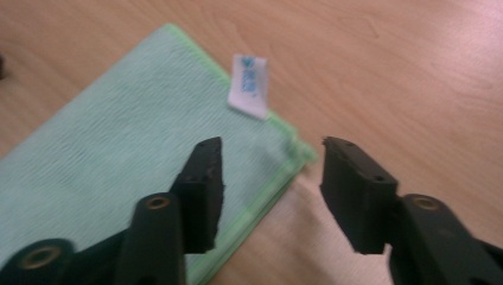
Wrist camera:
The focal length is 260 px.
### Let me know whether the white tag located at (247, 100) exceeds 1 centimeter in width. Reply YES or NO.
YES

